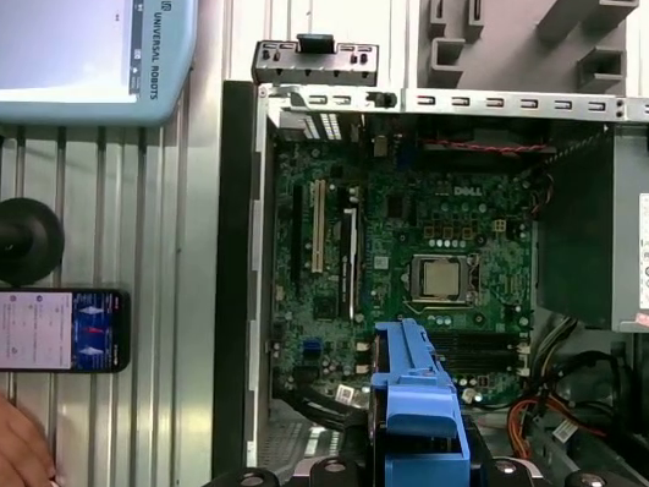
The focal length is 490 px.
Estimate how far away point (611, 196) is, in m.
0.325
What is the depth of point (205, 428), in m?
0.469
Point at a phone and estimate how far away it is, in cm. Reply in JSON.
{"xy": [47, 329], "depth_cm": 45.3}
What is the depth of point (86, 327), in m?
0.453
